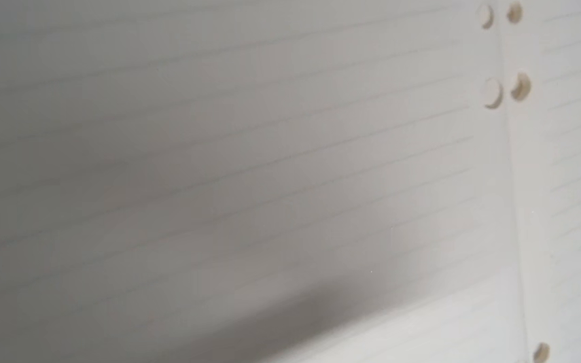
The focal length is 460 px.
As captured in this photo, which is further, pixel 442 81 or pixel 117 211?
pixel 442 81

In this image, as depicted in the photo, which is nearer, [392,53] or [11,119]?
[11,119]

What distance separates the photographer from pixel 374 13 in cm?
11.0

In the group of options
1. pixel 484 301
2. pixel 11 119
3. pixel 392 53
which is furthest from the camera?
pixel 484 301

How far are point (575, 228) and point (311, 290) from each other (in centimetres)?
9.8

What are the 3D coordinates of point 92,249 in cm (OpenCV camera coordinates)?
(-3.9, 1.3, 9.8)

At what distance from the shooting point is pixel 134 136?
9.7 centimetres

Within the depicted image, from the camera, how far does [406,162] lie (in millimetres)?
118

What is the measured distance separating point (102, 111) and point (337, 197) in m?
0.053

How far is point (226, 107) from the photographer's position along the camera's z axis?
10.2 cm

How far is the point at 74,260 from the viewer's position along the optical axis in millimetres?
97

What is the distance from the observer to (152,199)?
0.326 feet

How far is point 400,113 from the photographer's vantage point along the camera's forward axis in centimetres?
11.5

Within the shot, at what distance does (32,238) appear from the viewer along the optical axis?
9.4 centimetres

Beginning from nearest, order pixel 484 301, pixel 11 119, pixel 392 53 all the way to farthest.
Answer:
pixel 11 119 → pixel 392 53 → pixel 484 301

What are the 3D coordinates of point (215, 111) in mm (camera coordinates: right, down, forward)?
(-15, -14, 101)

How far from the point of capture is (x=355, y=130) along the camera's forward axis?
11.2 cm

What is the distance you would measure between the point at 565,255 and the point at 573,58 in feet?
0.201

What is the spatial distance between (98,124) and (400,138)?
2.69 inches

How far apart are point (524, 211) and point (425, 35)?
0.062 meters

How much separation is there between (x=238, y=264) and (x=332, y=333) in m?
0.031

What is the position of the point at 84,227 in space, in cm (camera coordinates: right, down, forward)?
(-4.0, 0.9, 9.7)
